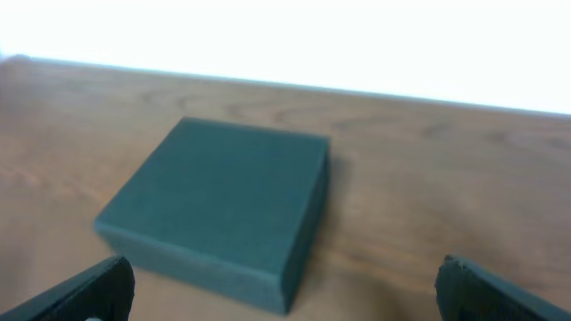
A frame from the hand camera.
depth order the spot at pixel 48,24 vs the spot at pixel 565,154 - farther: the spot at pixel 48,24
the spot at pixel 478,278 observed depth: 77 mm
further back: the spot at pixel 334,317 or the spot at pixel 487,184: the spot at pixel 487,184
depth of the spot at pixel 262,276: 266 mm
the spot at pixel 487,184 to the spot at pixel 565,154 straight line: 131 mm
